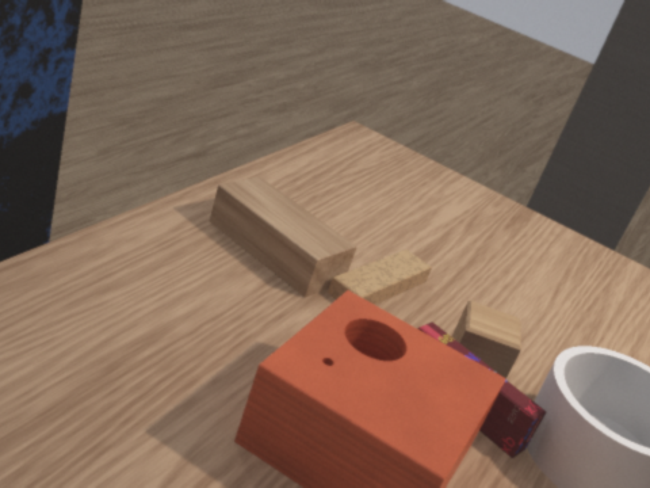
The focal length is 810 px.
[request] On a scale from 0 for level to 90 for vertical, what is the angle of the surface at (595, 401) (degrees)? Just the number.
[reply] 86
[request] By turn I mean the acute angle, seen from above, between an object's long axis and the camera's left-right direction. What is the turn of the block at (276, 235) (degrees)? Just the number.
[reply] 42
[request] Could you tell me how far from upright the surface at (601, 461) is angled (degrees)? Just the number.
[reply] 1
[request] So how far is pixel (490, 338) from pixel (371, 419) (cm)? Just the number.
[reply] 12
